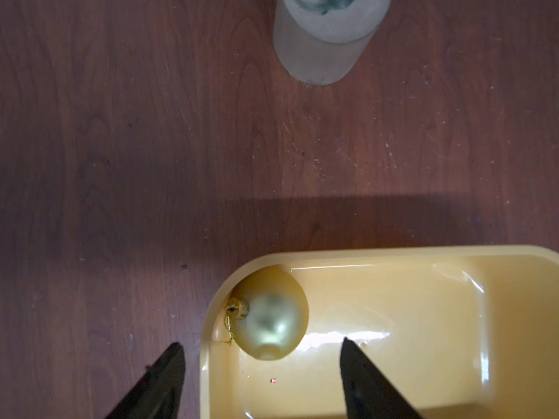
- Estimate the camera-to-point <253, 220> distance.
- About 20.0 cm.
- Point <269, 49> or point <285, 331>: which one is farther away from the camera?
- Point <269, 49> sits farther back.
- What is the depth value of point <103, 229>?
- Looks like 18.6 cm.
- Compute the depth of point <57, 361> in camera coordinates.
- 17.8 cm or so.
